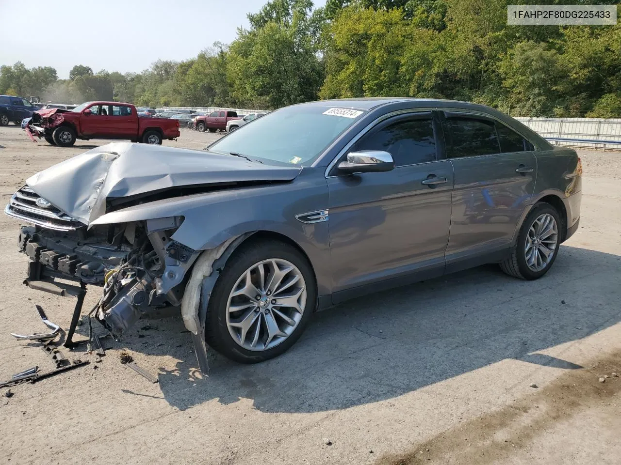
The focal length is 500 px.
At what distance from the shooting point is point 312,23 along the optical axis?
2376 inches

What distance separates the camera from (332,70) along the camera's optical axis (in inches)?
1992

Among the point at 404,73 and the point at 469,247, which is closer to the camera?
the point at 469,247

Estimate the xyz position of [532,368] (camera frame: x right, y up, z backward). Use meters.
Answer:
(1.56, -0.96, -3.55)

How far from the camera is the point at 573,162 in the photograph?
5.65 m

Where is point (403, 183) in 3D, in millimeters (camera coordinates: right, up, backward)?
(753, 397, -4066)

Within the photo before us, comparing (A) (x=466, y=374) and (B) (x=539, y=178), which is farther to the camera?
(B) (x=539, y=178)

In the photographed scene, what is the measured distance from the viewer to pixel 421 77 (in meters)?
42.2

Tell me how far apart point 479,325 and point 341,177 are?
1756 mm

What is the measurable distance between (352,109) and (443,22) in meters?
50.3

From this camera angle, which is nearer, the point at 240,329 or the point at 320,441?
the point at 320,441

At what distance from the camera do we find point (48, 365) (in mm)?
3361

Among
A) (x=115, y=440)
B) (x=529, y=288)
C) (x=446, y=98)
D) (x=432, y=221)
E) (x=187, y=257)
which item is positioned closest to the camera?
(x=115, y=440)

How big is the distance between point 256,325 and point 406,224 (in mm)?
1495

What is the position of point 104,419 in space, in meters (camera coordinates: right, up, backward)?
(-1.15, -1.05, -2.83)

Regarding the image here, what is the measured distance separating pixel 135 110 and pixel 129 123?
1.97ft

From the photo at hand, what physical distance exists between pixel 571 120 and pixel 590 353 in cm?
2736

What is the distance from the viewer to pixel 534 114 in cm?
3372

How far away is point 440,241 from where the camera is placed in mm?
4406

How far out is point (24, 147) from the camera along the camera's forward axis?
62.3ft

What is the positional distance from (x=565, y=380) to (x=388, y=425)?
1.39m

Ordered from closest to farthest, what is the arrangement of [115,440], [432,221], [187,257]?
[115,440]
[187,257]
[432,221]

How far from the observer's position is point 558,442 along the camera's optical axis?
276 cm
